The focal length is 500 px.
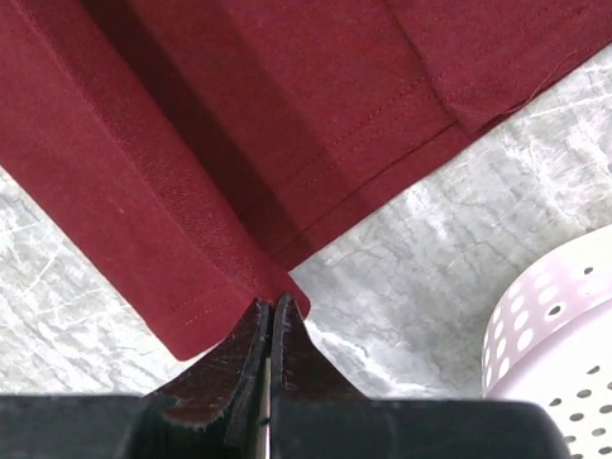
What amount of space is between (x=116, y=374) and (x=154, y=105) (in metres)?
0.136

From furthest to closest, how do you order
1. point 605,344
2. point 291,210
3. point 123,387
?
1. point 123,387
2. point 291,210
3. point 605,344

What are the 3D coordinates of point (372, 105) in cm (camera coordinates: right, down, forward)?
(2.3, -4.4, 17.8)

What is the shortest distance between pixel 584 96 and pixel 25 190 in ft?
0.713

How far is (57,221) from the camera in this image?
20.9 cm

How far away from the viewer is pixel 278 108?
183mm

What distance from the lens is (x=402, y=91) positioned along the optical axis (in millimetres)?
175

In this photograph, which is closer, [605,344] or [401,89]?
[605,344]

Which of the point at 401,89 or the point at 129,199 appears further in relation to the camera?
the point at 129,199

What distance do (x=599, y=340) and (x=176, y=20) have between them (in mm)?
162

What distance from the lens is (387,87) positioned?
0.175 m

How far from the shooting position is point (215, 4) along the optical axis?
0.566 feet

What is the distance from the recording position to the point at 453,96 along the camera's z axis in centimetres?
16.6

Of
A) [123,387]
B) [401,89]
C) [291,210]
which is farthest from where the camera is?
[123,387]

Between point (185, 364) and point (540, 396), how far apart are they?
0.160 m

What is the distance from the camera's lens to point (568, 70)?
167 millimetres

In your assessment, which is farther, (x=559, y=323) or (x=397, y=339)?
(x=397, y=339)

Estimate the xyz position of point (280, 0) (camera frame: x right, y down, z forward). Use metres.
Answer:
(-0.009, -0.077, 0.170)

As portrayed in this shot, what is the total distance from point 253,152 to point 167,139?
0.108 ft

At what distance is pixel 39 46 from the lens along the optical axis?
0.181m

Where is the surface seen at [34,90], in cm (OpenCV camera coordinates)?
(-10.4, -5.3, 18.8)

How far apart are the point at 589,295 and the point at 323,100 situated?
10.5 cm

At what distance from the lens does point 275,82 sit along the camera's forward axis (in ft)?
0.591
